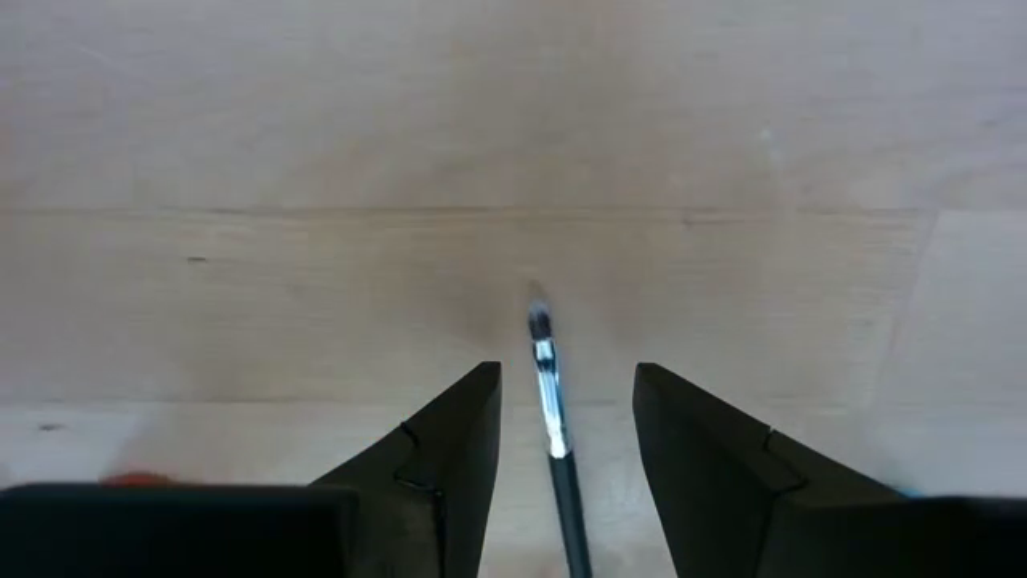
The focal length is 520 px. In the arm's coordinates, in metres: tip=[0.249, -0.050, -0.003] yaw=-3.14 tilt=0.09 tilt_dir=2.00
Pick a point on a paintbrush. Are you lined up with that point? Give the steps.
Paintbrush: pixel (554, 424)
Where the gripper would land: (562, 364)
Error right in the picture ≈ -0.002 m
Error up in the picture ≈ -0.015 m
Picture right, in the arm's axes = (cos(yaw), sin(yaw)) = (cos(-3.14), sin(-3.14)) = (-1.000, -0.002)
Picture up, in the arm's axes = (-sin(yaw), cos(yaw)) = (0.002, -1.000)
Move = error right × picture right + error up × picture up = -0.002 × (-1.000, -0.002) + (-0.015) × (0.002, -1.000) = (0.002, 0.015) m
Goal = tip + move = (0.249, -0.050) + (0.002, 0.015) = (0.251, -0.035) m
Length of the move = √(0.002² + 0.015²) = 0.015 m
Lined up (within 0.02 m)? 0.015 < 0.02, so yes
